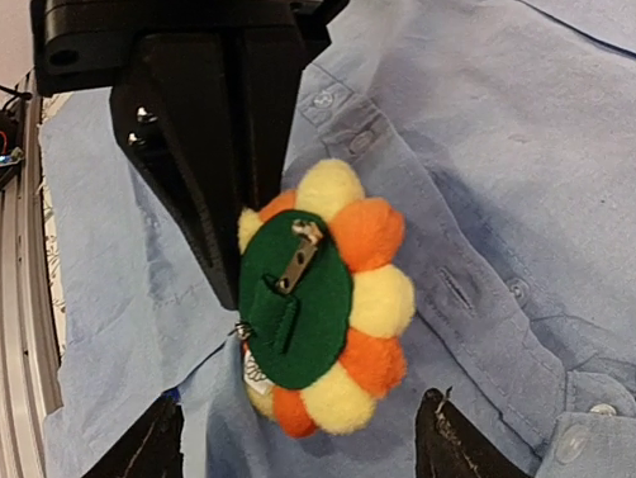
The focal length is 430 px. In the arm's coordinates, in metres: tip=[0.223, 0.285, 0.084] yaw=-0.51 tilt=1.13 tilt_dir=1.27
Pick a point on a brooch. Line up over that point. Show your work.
Brooch: pixel (322, 316)
Where the gripper would land: (297, 414)
Gap right in the image ≈ 0.013 m
Gap up in the image ≈ 0.018 m
Image right, in the arm's axes = (cos(yaw), sin(yaw)) = (cos(-0.51), sin(-0.51)) = (0.873, -0.488)
Image up, in the arm's axes = (-sin(yaw), cos(yaw)) = (0.488, 0.873)
Move = gap right × image right + gap up × image up = 0.013 × (0.873, -0.488) + 0.018 × (0.488, 0.873) = (0.020, 0.009) m
Target = tip + move = (0.223, 0.285) + (0.020, 0.009) = (0.243, 0.294) m
Length of the move = √(0.020² + 0.009²) = 0.022 m
Already lined up (within 0.02 m)? 0.022 ≥ 0.02, so no
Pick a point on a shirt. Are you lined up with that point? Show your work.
Shirt: pixel (518, 145)
Where the gripper would land: (297, 414)
Gap right in the image ≈ 0.084 m
Gap up in the image ≈ 0.109 m
Image right, in the arm's axes = (cos(yaw), sin(yaw)) = (cos(-0.51), sin(-0.51)) = (0.873, -0.488)
Image up, in the arm's axes = (-sin(yaw), cos(yaw)) = (0.488, 0.873)
Move = gap right × image right + gap up × image up = 0.084 × (0.873, -0.488) + 0.109 × (0.488, 0.873) = (0.127, 0.054) m
Target = tip + move = (0.223, 0.285) + (0.127, 0.054) = (0.350, 0.339) m
Length of the move = √(0.127² + 0.054²) = 0.138 m
Lined up (within 0.02 m)? 0.138 ≥ 0.02, so no
